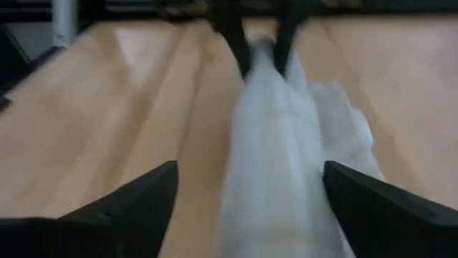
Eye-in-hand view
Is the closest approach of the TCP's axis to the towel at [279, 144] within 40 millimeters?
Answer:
Yes
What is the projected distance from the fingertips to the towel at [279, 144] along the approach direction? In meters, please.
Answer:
Approximately 0.016 meters
